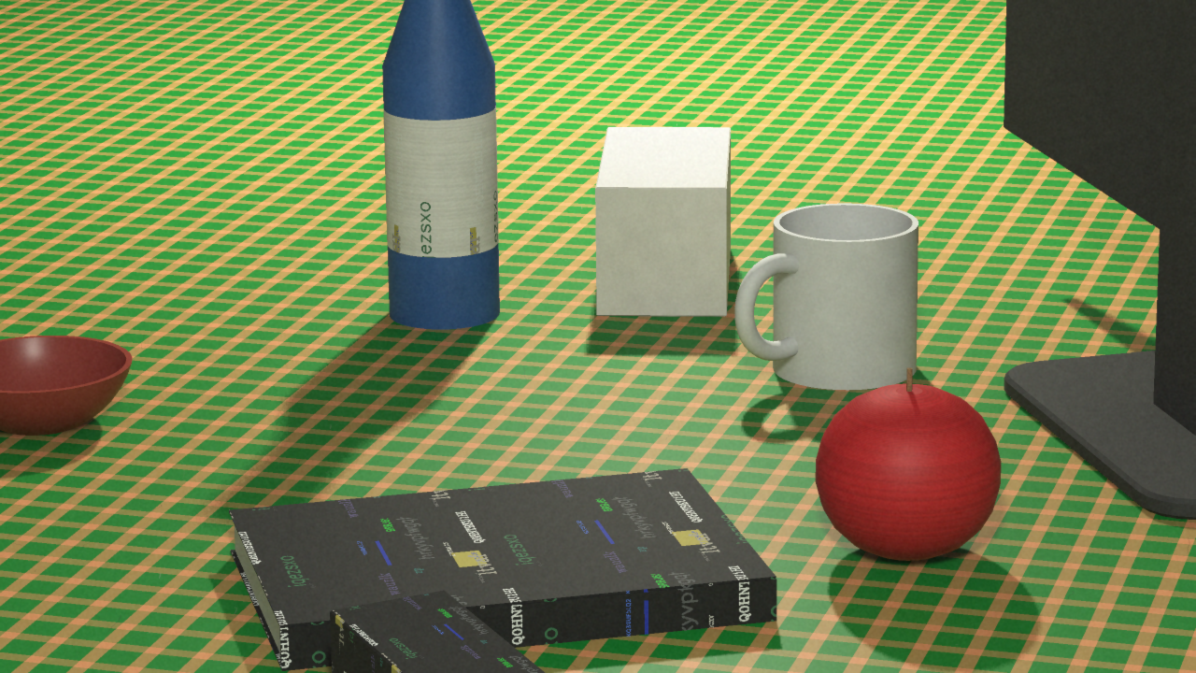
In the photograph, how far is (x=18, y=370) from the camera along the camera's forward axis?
1863mm

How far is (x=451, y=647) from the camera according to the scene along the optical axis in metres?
1.437

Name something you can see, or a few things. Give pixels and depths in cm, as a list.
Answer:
- bowl (57,381): 186.2 cm
- book (507,561): 158.4 cm

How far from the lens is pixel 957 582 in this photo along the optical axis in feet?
5.280

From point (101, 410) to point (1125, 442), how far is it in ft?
1.641

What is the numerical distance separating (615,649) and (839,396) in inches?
13.93

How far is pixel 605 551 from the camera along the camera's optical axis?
159.4 centimetres

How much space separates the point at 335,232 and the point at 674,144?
0.226 metres

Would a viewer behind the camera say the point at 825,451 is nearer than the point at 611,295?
Yes

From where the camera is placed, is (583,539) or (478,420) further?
(478,420)

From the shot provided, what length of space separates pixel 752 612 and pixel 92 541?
314mm

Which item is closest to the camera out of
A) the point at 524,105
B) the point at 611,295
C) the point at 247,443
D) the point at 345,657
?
the point at 345,657

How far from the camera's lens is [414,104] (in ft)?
6.376

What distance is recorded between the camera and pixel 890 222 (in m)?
1.906

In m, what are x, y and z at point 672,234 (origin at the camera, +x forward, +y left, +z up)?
(1.982, -0.040, 0.055)

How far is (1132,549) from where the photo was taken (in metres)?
1.647

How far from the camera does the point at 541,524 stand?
1627mm

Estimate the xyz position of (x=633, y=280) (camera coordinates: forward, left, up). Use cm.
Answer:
(199.0, -1.9, 3.0)
